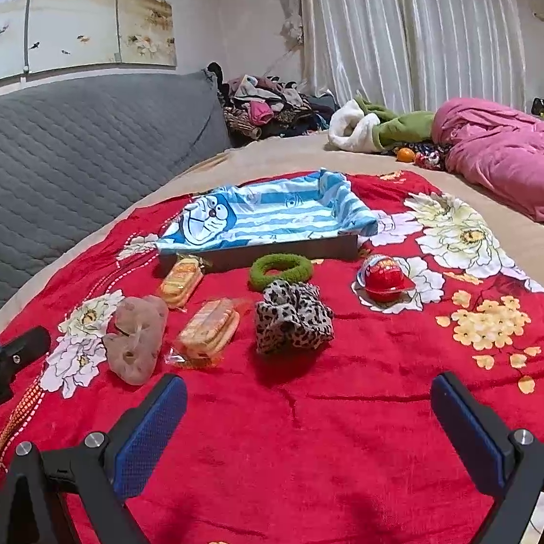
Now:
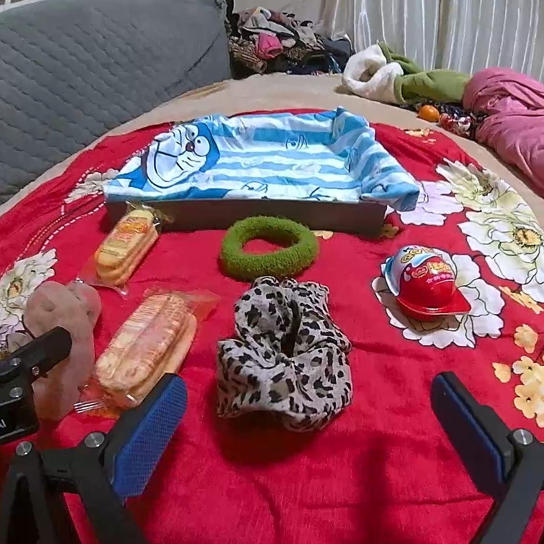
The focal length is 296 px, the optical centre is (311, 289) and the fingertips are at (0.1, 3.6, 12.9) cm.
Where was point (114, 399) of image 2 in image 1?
[191, 353]
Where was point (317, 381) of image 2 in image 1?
[310, 321]
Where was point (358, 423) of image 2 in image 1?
[341, 353]
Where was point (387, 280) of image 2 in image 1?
[359, 280]
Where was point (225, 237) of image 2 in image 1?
[251, 269]
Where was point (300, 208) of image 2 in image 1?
[299, 245]
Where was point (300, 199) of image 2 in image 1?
[298, 240]
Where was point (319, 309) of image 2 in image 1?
[311, 292]
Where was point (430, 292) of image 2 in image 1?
[384, 279]
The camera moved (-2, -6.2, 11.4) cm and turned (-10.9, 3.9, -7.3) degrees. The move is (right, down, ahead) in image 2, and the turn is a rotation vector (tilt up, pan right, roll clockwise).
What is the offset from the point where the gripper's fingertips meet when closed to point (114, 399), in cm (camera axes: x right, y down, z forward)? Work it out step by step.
Same point in image 1: (191, 353)
Lens distortion: too large to triangulate
Estimated depth ≈ 12.3 cm
Right of the camera ≈ -10.4 cm
Down from the camera ≈ 5.8 cm
Offset = (right, down, depth) − fingertips = (-10.4, 5.8, 12.3) − (0.1, 3.6, 12.9) = (-10.5, 2.2, -0.6) cm
Is that point where the fingertips would close? no
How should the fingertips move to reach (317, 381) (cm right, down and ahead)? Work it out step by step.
Same point in image 1: (310, 321)
Lens distortion: small
Without the rotation = (310, 321) rotated by (10.9, -3.9, 7.3) degrees = (289, 263)
Disparity in y = 263 − 381 = -118 px
Pixels from centre = 263 − 289 = -26 px
Depth = (focal length × move down − pixels from centre × move ahead) / disparity = (296 × (-6.2) − (-26) × 11.4) / (-118) = (-1835.2 − (-296.4)) / (-118) = -1538.8 / (-118) = 13.0 cm
Right of the camera = (x − centre x) × depth / focal length = (317 − 311) × 13.0 / 296 = 0.3 cm
Down from the camera = (y − centre y) × depth / focal length = (381 − 289) × 13.0 / 296 = 4.0 cm
Offset = (right, down, depth) − fingertips = (0.3, 4.0, 13.0) − (0.1, 3.6, 12.9) = (0.2, 0.4, 0.1) cm
Is that point where the fingertips would close? yes
